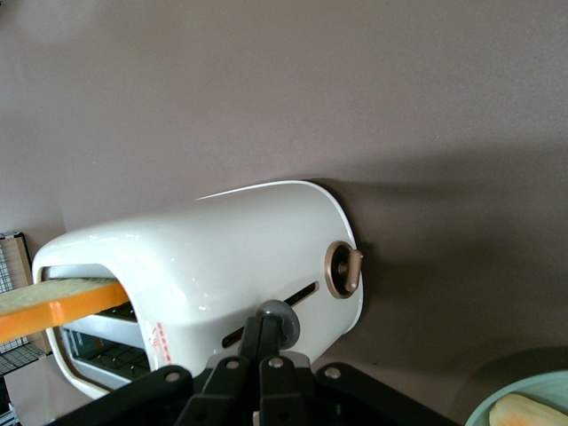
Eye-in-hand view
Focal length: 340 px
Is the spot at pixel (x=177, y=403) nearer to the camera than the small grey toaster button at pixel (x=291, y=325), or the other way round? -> the spot at pixel (x=177, y=403)
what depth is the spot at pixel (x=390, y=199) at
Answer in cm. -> approx. 25.0 centimetres
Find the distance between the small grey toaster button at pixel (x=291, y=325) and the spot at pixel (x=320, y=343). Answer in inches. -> approx. 2.8 inches
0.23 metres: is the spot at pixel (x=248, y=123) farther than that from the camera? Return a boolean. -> true
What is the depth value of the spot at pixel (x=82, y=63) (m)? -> approx. 0.483 metres
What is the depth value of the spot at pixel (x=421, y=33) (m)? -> approx. 0.217 metres
